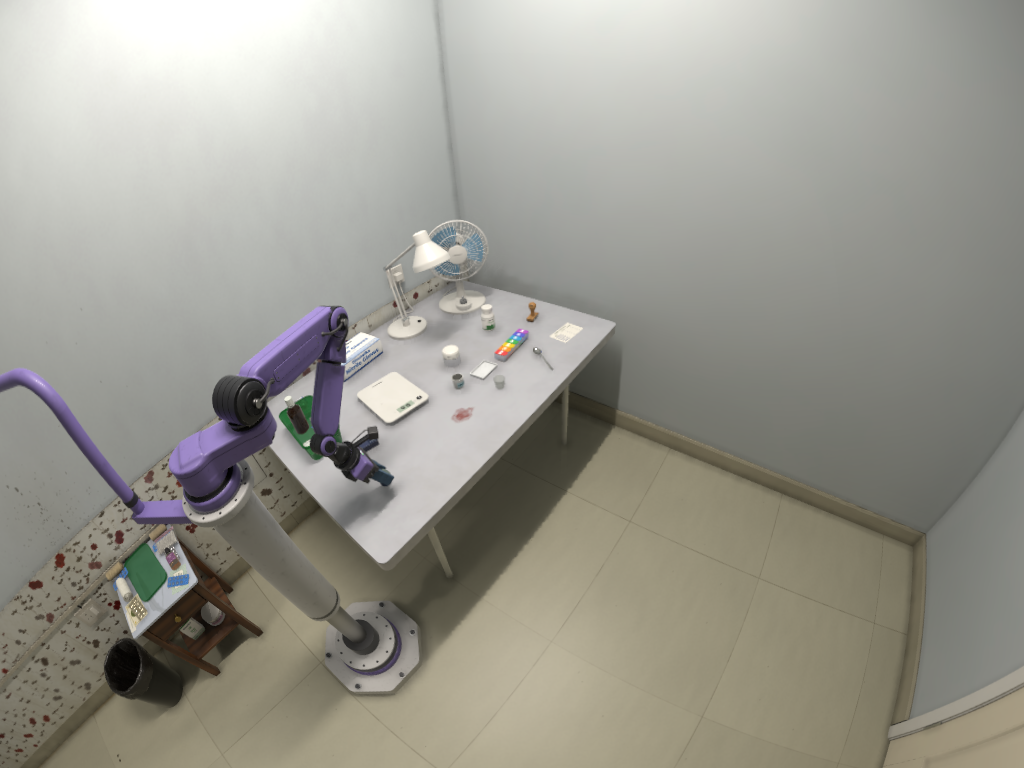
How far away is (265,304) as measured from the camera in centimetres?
127.6

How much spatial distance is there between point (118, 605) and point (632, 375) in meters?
2.409

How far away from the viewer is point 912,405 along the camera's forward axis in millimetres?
1053

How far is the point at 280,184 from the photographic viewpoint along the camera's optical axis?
115.2cm

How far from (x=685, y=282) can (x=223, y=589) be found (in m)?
2.293

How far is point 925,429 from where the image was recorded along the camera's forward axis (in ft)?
3.426

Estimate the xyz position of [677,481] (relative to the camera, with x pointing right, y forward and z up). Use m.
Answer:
(0.746, 1.765, -0.439)

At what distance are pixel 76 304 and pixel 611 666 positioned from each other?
2.004 m

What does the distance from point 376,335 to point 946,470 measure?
8.136ft

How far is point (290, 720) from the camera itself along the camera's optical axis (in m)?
1.001

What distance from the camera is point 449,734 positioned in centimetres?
101.5

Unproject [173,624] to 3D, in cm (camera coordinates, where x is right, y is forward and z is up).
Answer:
(-111.8, 90.9, -79.4)

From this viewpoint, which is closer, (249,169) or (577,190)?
(249,169)

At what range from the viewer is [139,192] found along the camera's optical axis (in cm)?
77.1

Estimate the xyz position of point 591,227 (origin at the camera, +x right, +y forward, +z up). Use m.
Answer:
(0.312, 1.557, 0.614)

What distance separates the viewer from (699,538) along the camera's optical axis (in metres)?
1.527

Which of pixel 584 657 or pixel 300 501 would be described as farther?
pixel 300 501

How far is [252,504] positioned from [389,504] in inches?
15.97

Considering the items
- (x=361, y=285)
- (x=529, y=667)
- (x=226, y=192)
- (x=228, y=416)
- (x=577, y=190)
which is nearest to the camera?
(x=228, y=416)

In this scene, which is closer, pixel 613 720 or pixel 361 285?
pixel 613 720

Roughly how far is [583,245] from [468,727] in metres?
1.818

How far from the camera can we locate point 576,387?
2107 mm

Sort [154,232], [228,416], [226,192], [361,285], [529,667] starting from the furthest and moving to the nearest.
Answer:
[361,285]
[529,667]
[226,192]
[154,232]
[228,416]
